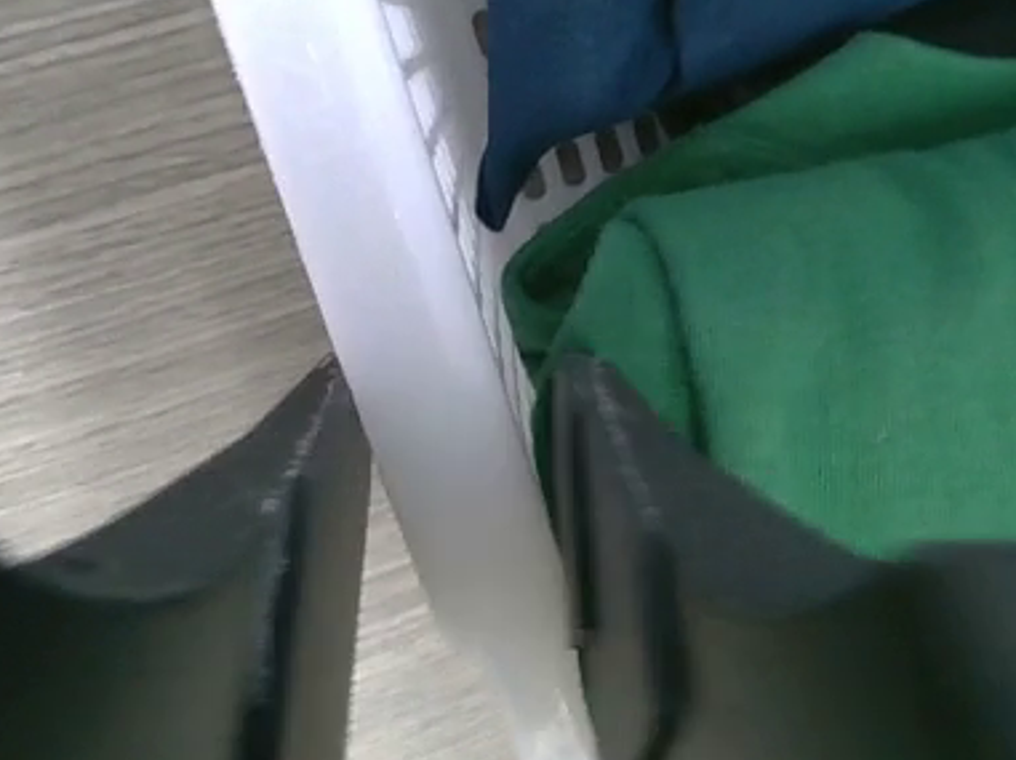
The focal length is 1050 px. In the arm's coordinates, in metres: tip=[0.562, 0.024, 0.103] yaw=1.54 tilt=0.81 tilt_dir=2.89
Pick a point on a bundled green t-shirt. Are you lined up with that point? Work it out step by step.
Bundled green t-shirt: pixel (924, 313)
Where the gripper would land if lowered straight down: (472, 386)
Gap right in the picture ≈ 0.058 m
Gap up in the picture ≈ 0.012 m
Picture right, in the arm's axes = (cos(yaw), sin(yaw)) = (cos(1.54), sin(1.54)) = (0.031, 1.000)
Picture up, in the arm's axes = (-sin(yaw), cos(yaw)) = (-1.000, 0.031)
Move = gap right * picture right + gap up * picture up = 0.058 * (0.031, 1.000) + 0.012 * (-1.000, 0.031) = (-0.010, 0.058) m
New position = tip + move = (0.562, 0.024) + (-0.010, 0.058) = (0.552, 0.082) m
Length of the move = sqrt((-0.010)^2 + 0.058^2) = 0.059 m
Lined up (within 0.02 m)? 0.059 >= 0.02, so no
